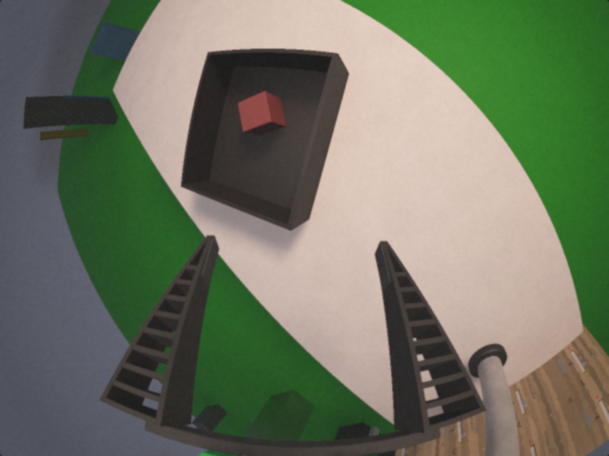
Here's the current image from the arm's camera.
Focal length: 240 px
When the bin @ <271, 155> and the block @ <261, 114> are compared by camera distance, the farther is the bin.
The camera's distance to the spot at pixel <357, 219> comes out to 380 mm.
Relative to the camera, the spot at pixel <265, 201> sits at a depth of 419 mm.
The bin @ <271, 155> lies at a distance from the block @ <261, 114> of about 84 mm.
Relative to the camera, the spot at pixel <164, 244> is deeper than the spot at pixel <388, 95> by 1408 mm.
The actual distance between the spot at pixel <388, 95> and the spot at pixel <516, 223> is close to 297 mm.
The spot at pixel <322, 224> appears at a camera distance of 405 mm.
